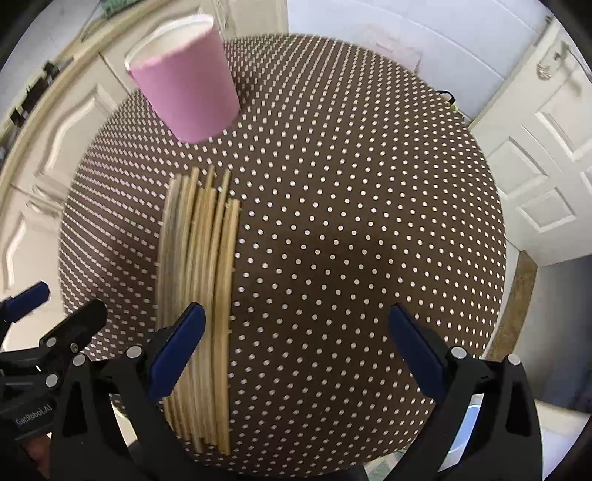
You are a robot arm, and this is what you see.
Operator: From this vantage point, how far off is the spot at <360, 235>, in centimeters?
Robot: around 18.4 cm
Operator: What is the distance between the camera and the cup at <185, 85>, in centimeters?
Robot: around 12.7 cm
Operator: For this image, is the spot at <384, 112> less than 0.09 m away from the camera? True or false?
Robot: false
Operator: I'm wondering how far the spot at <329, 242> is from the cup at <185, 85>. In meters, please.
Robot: around 0.170 m
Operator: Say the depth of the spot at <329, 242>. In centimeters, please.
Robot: around 18.3 cm
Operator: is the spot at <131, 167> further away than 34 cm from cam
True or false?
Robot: false
